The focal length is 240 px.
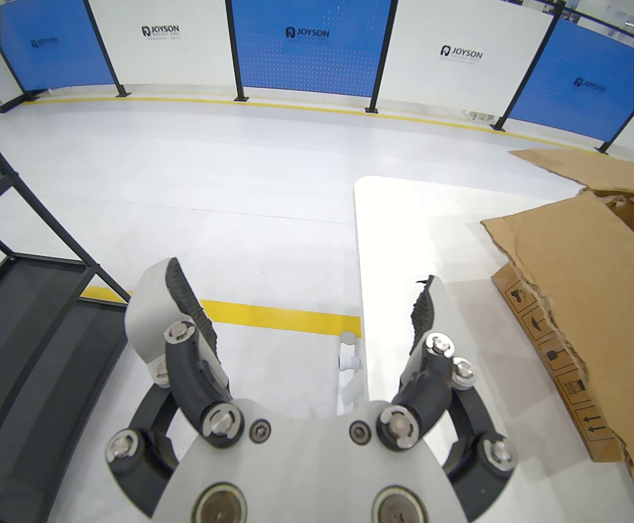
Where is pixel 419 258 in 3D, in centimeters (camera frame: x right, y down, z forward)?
(16.7, -1.3, 35.4)

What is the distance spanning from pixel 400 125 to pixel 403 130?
0.126 meters

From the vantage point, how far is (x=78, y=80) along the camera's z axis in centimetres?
230.3

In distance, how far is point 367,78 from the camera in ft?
7.269

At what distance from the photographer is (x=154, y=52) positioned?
2143 mm

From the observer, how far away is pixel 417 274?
335 mm

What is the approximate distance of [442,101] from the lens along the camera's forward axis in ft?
7.526

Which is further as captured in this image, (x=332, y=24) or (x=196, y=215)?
(x=332, y=24)

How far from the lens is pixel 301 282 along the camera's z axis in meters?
1.131

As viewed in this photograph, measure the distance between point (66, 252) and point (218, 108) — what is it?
1847mm

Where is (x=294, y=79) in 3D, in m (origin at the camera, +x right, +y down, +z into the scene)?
(-0.127, -1.846, 2.278)

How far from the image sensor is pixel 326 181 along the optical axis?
1.622m

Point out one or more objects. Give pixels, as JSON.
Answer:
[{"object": "black rack", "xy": [40, 317]}]

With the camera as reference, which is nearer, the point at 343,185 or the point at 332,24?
the point at 343,185

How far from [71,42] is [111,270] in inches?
111.25

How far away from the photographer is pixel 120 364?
88.1 cm

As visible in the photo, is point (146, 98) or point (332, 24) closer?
point (332, 24)

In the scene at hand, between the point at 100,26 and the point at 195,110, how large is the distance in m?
1.239
